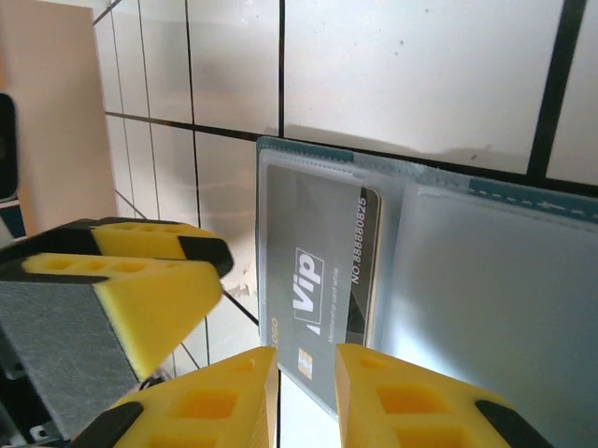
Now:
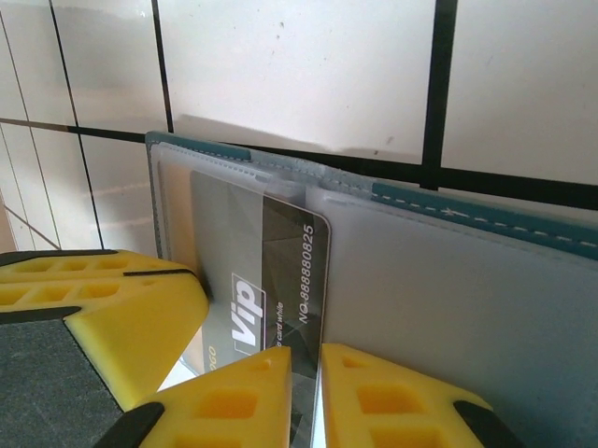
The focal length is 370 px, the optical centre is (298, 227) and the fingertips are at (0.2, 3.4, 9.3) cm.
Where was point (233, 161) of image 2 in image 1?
[335, 162]
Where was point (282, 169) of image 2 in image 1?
[383, 169]
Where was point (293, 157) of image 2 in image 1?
[394, 158]
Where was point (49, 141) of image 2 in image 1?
[165, 137]
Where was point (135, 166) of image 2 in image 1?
[243, 164]
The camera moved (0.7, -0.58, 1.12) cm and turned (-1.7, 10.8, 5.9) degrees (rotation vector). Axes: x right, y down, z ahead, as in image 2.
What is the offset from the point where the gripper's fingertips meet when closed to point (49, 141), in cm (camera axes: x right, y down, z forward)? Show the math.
In image 1: (165, 137)
Lens distortion: small, but the shift is too small to rely on once the turn is undone
Estimated depth ≈ 24.2 cm
Right of the camera ≈ -16.5 cm
Down from the camera ≈ -5.7 cm
Offset = (right, down, depth) - fingertips = (-16.5, -5.7, 24.2) - (0.2, 3.4, 9.3) = (-16.7, -9.1, 14.9) cm
Between the fingers? no
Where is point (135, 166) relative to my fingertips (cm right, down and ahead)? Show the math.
In image 1: (243, 164)
Lens distortion: small
Without the rotation = (243, 164) rotated by (1.7, -10.8, -5.9) degrees = (161, 159)
Disparity in x = 161 - 135 = 26 px
Pixels from centre = 161 - 298 = -137 px
Depth = (focal length × move right - pixels from centre × move ahead) / disparity = (370 × 0.7 - (-137) × 1.12) / 26 = (259 - (-153.44)) / 26 = 412.44 / 26 = 15.9 cm
Right of the camera = (x - centre x) × depth / focal length = (135 - 298) × 15.9 / 370 = -7.0 cm
Down from the camera = (y - centre y) × depth / focal length = (166 - 227) × 15.9 / 370 = -2.6 cm
Offset = (right, down, depth) - fingertips = (-7.0, -2.6, 15.9) - (0.2, 3.4, 9.3) = (-7.2, -6.0, 6.6) cm
Between the fingers? no
